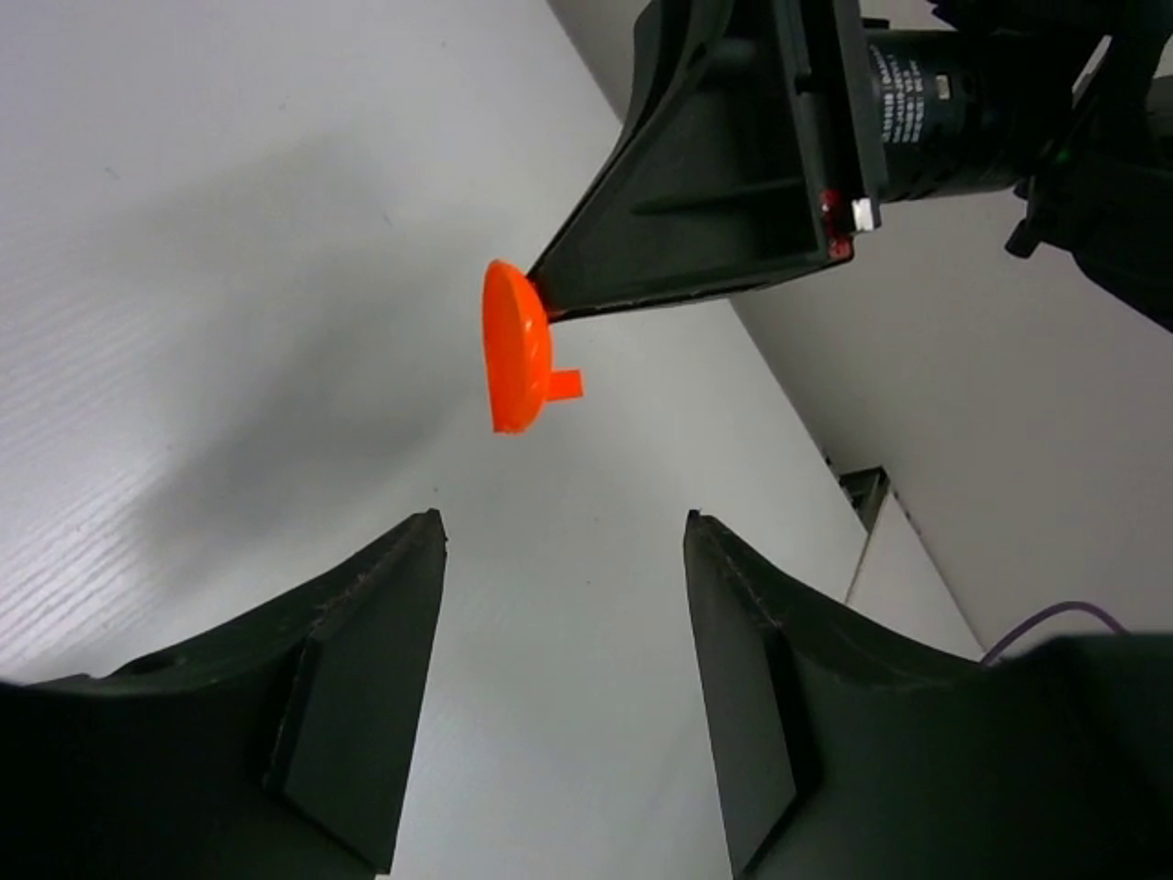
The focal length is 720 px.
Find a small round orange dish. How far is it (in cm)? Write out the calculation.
Location: (519, 347)
Edge pixels: (522, 274), (538, 415)
Apparent size = √((538 - 522)² + (415 - 274)²) = 142 px
Real size ≈ 3.7 cm
Depth = focal length × real size / apparent size = 720 × 3.7 / 142 = 18.8 cm
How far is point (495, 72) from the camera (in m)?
0.505
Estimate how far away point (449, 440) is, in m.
0.400
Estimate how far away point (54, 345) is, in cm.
28.0
